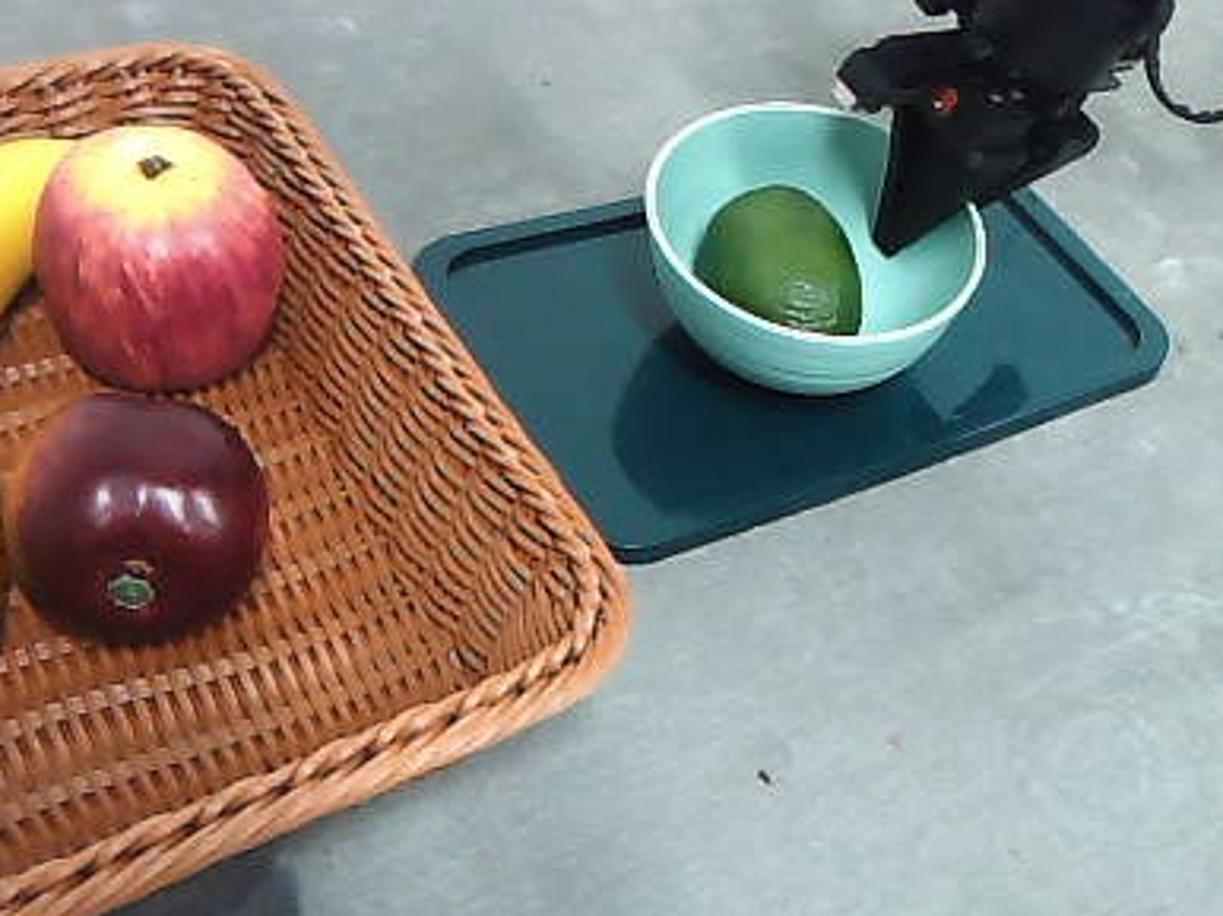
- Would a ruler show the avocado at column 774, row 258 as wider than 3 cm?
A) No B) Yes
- B)
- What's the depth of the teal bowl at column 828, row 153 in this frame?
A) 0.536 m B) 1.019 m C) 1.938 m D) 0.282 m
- A)
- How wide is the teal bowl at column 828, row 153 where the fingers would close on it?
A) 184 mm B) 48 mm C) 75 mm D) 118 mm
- D)
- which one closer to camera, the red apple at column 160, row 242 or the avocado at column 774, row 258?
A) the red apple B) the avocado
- A)
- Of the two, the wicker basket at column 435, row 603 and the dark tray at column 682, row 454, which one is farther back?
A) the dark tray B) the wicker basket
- A)
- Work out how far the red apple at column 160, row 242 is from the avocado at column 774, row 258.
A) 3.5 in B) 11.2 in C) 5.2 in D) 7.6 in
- D)
